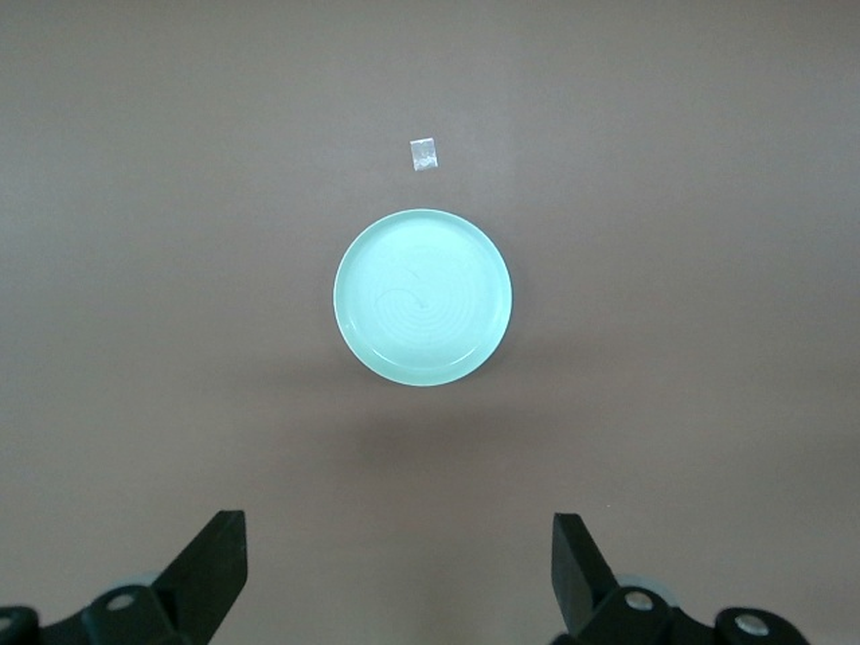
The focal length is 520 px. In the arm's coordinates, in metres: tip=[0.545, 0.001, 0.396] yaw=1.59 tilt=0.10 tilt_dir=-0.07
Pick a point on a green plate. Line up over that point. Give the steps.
Green plate: pixel (423, 296)
Spot straight below the gripper: (427, 318)
Gap right in the image ~ -0.004 m
Gap up in the image ~ 0.024 m
Image right, in the arm's axes = (cos(yaw), sin(yaw)) = (cos(1.59), sin(1.59)) = (-0.019, 1.000)
Image up, in the arm's axes = (-sin(yaw), cos(yaw)) = (-1.000, -0.019)
Move = gap right * image right + gap up * image up = -0.004 * (-0.019, 1.000) + 0.024 * (-1.000, -0.019) = (-0.024, -0.004) m
New position = tip + move = (0.545, 0.001) + (-0.024, -0.004) = (0.521, -0.003) m
Distance to move = sqrt((-0.024)**2 + (-0.004)**2) = 0.024 m
Lined up before moving (within 0.02 m)? 0.024 >= 0.02, so no
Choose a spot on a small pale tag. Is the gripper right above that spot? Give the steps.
Small pale tag: pixel (426, 156)
Spot straight below the gripper: (427, 318)
Gap right in the image ~ 0.002 m
Gap up in the image ~ 0.167 m
Image right, in the arm's axes = (cos(yaw), sin(yaw)) = (cos(1.59), sin(1.59)) = (-0.019, 1.000)
Image up, in the arm's axes = (-sin(yaw), cos(yaw)) = (-1.000, -0.019)
Move = gap right * image right + gap up * image up = 0.002 * (-0.019, 1.000) + 0.167 * (-1.000, -0.019) = (-0.167, -0.001) m
New position = tip + move = (0.545, 0.001) + (-0.167, -0.001) = (0.378, 0.000) m
Distance to move = sqrt((-0.167)**2 + (-0.001)**2) = 0.167 m
Lined up (within 0.02 m)? 0.167 >= 0.02, so no
